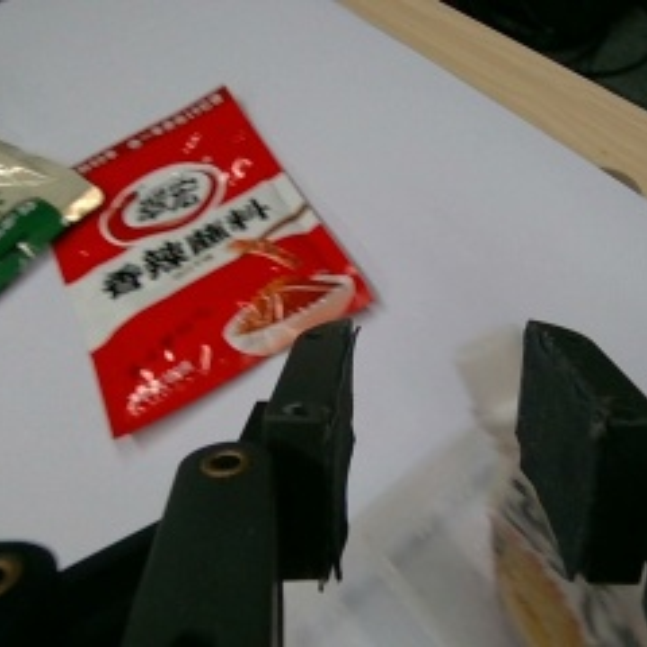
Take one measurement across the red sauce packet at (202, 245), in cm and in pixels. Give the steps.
Real size ≈ 15.6 cm
Edges: (78, 315), (299, 191)
Apparent size = sqrt((299 - 78)^2 + (315 - 191)^2) = 253 px
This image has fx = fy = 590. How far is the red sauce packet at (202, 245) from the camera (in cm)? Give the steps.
Depth = focal length * real size / apparent size = 590 * 15.6 / 253 = 36.4 cm
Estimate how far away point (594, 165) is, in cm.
37.6
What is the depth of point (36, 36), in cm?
52.8
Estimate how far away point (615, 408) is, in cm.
7.3
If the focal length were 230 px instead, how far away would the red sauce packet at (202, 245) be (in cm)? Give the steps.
Depth = focal length * real size / apparent size = 230 * 15.6 / 253 = 14.2 cm
